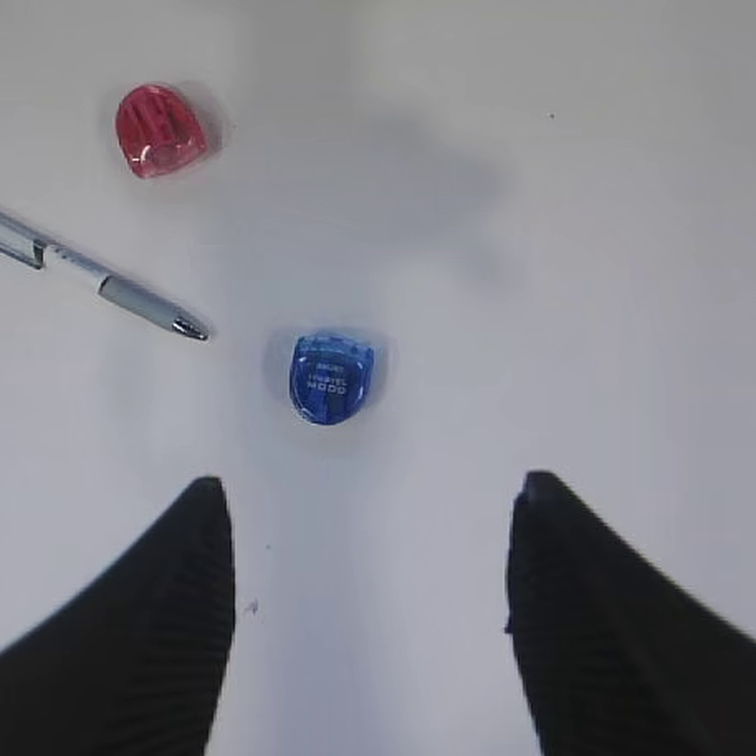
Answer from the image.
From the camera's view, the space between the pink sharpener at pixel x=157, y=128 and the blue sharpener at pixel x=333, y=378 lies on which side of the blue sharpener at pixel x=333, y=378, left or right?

Left.

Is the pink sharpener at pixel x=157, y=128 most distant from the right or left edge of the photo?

Right.

